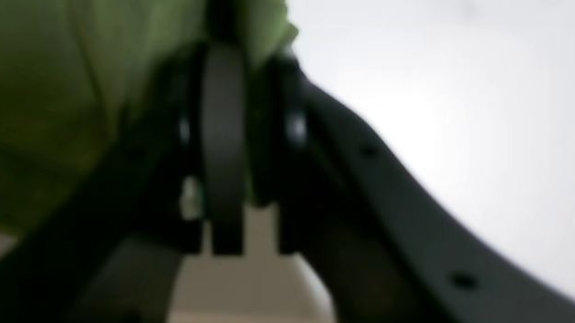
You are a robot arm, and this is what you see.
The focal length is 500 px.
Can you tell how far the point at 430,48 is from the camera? 0.149 m
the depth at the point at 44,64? 0.129 m
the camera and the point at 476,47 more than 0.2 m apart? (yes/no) no
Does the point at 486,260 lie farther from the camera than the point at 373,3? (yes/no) no
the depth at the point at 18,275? 0.059 m
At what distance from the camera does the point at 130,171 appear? 0.079 m
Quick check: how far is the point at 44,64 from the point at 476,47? 0.124 m
